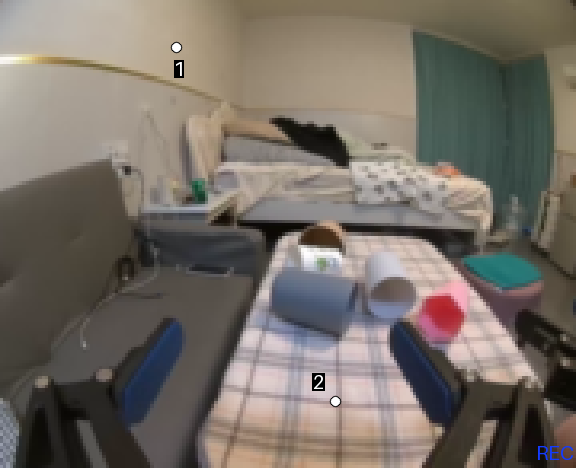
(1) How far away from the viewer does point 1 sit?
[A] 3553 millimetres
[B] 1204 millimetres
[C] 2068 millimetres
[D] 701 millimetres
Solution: [B] 1204 millimetres
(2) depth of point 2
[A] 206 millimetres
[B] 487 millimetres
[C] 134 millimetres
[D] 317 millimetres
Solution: [A] 206 millimetres
